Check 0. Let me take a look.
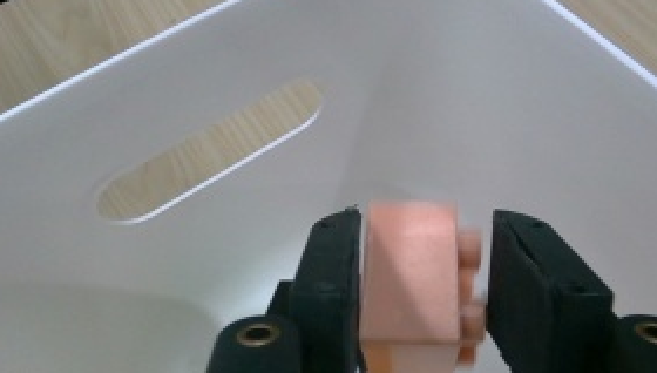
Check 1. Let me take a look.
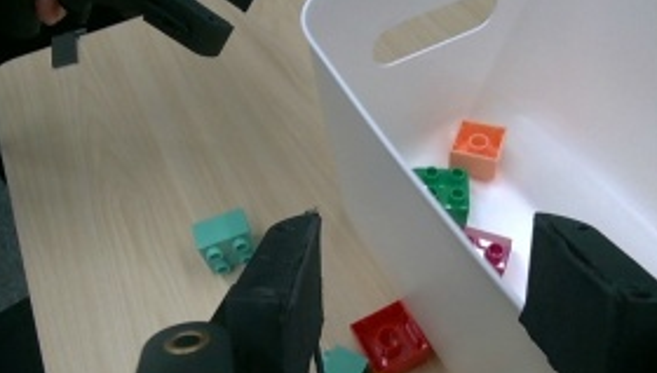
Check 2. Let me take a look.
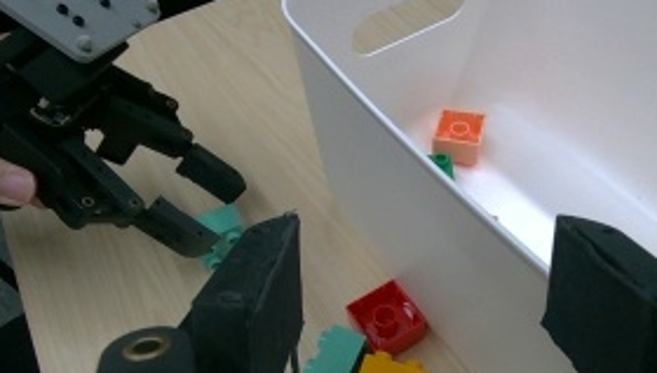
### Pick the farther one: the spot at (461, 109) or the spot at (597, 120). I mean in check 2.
The spot at (461, 109).

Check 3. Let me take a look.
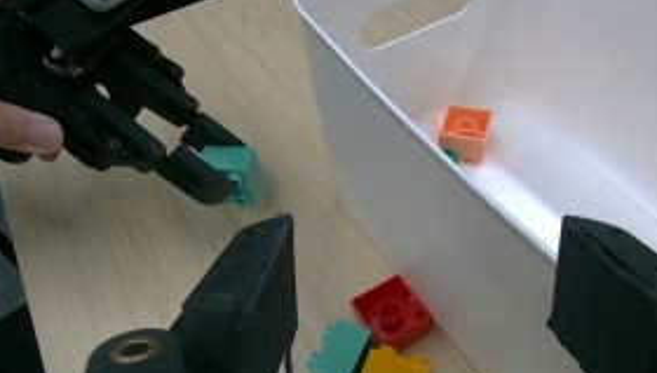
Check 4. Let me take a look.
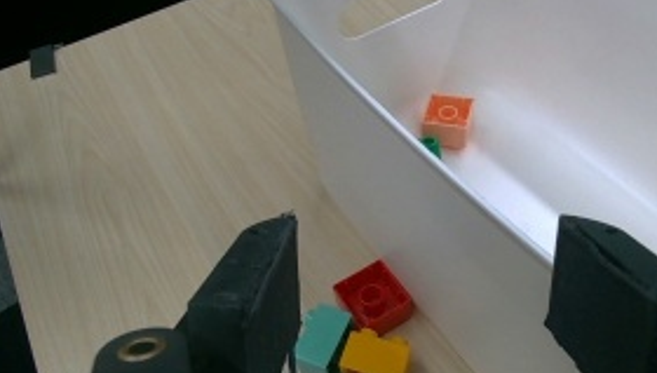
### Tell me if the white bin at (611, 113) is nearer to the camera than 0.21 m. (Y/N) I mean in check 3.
N.

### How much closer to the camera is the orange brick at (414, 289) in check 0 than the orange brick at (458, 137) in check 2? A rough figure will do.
0.25 m.

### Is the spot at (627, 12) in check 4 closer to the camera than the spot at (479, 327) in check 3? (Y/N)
N.

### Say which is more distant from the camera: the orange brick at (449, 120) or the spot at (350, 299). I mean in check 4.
The orange brick at (449, 120).

